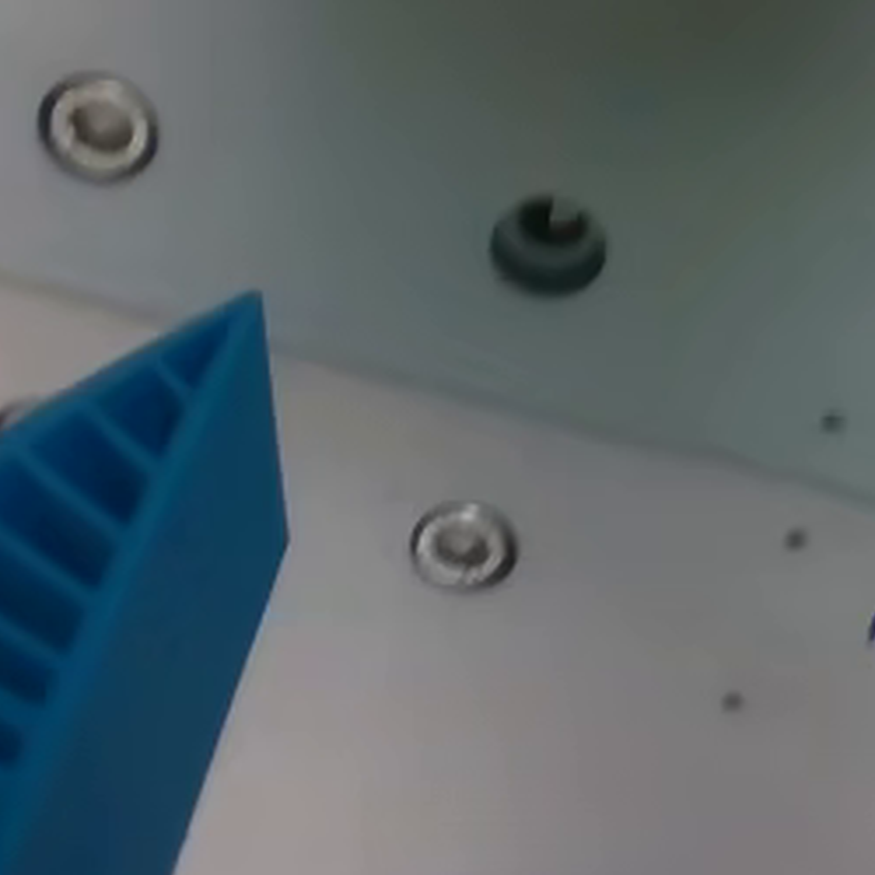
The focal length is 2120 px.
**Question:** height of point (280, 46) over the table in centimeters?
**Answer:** 0.0 cm

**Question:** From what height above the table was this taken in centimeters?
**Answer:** 29.5 cm

